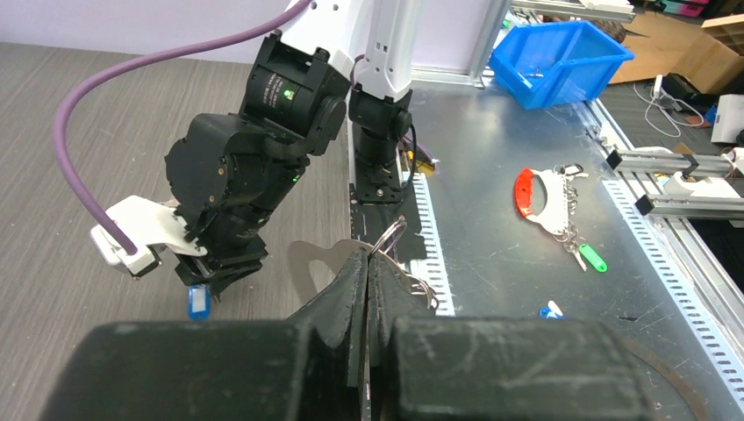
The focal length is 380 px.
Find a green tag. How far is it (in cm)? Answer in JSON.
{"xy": [587, 252], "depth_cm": 57.3}
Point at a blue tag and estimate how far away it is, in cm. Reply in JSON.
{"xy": [200, 300], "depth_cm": 41.4}
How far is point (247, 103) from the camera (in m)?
0.320
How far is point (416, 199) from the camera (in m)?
0.601
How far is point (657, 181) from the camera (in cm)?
71.1
